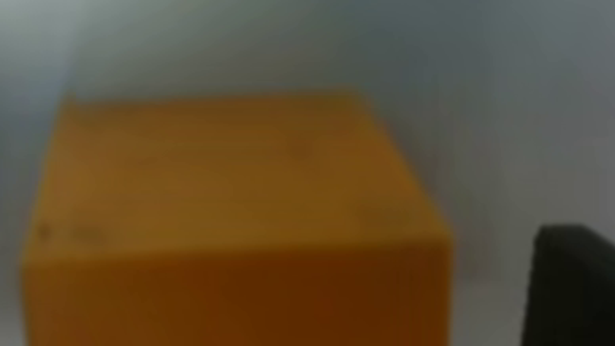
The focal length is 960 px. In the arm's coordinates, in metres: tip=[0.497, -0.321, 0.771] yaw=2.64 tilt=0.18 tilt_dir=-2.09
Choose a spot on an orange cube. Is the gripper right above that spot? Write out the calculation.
Orange cube: pixel (236, 234)
Going straight down, the gripper lands at: (201, 283)
Error right in the image ≈ 0.002 m
Error up in the image ≈ 0.018 m
Image right, in the arm's axes = (cos(yaw), sin(yaw)) = (cos(2.64), sin(2.64)) = (-0.877, 0.481)
Image up, in the arm's axes = (-sin(yaw), cos(yaw)) = (-0.481, -0.877)
Move = error right × image right + error up × image up = 0.002 × (-0.877, 0.481) + 0.018 × (-0.481, -0.877) = (-0.010, -0.015) m
Goal = tip + move = (0.497, -0.321) + (-0.010, -0.015) = (0.487, -0.336) m
Distance to move = √((-0.010)² + (-0.015)²) = 0.018 m
Lined up (within 0.02 m)? 0.018 < 0.02, so yes
